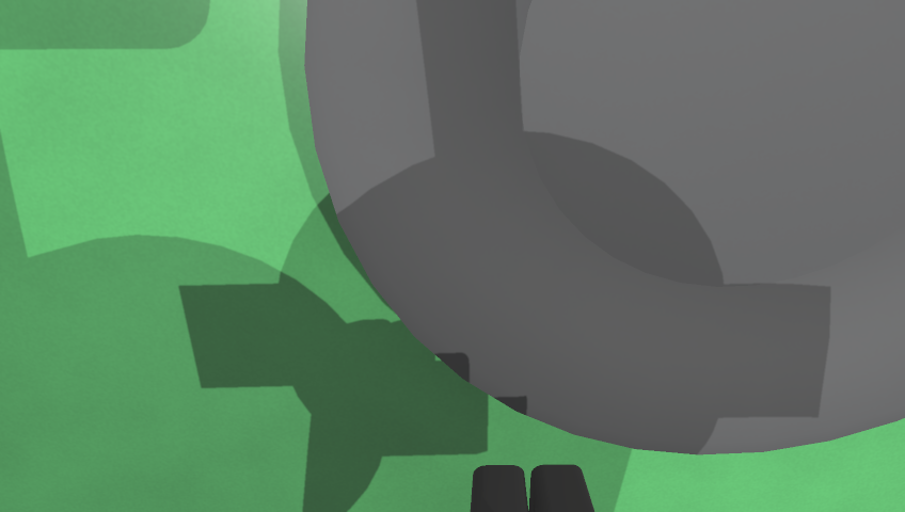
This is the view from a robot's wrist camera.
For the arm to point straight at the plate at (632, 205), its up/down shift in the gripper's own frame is 29 millimetres up.
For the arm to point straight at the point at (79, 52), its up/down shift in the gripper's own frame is 56 millimetres up.
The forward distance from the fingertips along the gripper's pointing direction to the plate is 44 millimetres.
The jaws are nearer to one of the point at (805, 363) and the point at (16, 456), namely the point at (805, 363).
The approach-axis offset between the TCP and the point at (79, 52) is 47 millimetres.
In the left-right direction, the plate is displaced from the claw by 22 millimetres to the right.
